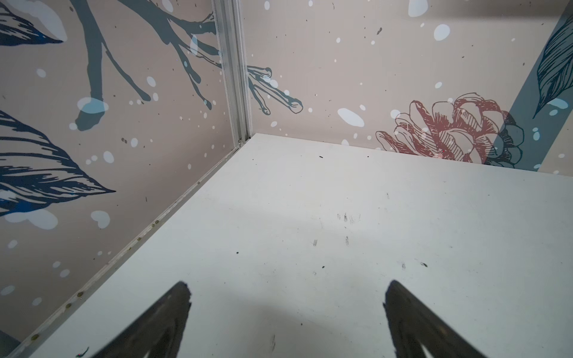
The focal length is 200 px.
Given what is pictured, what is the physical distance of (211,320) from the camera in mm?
183

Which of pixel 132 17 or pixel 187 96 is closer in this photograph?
pixel 132 17

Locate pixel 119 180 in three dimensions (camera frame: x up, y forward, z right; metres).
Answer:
(-0.007, 0.280, -0.230)

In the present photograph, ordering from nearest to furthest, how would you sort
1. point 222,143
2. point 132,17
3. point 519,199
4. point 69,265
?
point 69,265
point 132,17
point 519,199
point 222,143

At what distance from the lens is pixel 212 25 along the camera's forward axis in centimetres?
40.0

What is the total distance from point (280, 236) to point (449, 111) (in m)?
0.410

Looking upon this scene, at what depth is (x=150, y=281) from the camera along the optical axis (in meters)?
0.211

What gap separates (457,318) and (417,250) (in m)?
0.068

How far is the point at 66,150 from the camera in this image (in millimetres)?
222

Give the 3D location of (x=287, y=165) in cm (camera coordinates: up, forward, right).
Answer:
(1.7, 39.0, 0.4)

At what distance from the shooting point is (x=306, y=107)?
478 mm

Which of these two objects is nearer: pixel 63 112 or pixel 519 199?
pixel 63 112

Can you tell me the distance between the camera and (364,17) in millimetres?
369

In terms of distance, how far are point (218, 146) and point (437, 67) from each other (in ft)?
1.549

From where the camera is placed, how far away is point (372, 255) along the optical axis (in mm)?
234

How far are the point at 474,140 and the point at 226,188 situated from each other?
49.6 centimetres

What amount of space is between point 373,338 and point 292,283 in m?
0.081

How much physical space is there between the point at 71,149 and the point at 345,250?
0.332 meters

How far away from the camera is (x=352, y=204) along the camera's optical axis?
0.991 feet

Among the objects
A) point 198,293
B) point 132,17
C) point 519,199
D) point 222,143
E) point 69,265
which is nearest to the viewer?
point 198,293

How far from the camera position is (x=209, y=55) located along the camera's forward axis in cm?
40.6

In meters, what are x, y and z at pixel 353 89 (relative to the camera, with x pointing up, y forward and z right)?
(0.170, 0.432, 0.146)
